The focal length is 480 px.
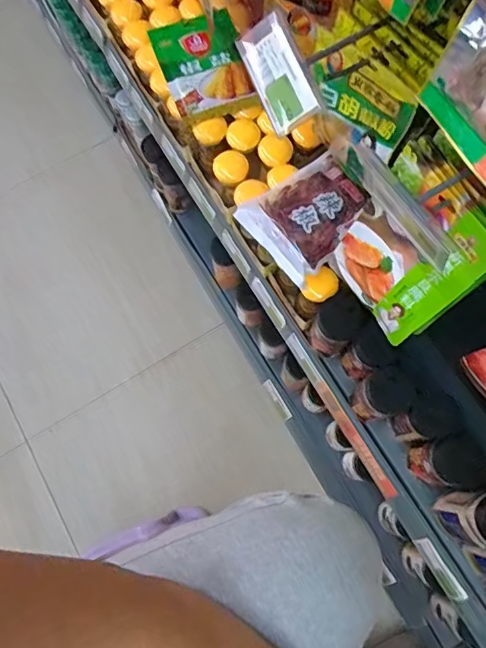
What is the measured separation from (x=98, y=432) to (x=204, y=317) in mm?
362

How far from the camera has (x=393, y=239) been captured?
460 mm

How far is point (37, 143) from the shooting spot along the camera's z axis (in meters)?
1.229

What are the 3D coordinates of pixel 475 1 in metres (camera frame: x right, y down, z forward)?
(0.132, -0.183, 0.267)

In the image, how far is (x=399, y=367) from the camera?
571 mm

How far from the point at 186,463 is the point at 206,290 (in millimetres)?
408

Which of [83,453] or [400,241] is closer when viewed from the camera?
[400,241]

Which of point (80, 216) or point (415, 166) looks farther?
point (80, 216)

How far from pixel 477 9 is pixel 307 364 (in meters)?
0.509

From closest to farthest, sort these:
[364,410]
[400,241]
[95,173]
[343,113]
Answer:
1. [400,241]
2. [343,113]
3. [364,410]
4. [95,173]

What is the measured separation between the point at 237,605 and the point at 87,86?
1.102 m

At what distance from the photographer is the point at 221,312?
1065 mm

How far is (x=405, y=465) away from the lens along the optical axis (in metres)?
0.642

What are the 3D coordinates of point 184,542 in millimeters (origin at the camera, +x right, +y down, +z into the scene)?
(-49, 183, 415)

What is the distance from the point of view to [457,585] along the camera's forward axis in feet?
2.029

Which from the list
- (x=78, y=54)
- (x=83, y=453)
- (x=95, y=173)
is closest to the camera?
(x=78, y=54)

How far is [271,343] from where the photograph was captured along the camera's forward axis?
2.767 ft

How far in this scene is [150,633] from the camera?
30.8 cm

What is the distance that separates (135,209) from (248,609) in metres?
1.120

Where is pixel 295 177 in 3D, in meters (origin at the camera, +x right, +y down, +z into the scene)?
(0.069, -0.192, 0.630)

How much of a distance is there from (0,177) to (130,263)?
1.302ft

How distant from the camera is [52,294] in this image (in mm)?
1457

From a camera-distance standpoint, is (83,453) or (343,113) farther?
(83,453)
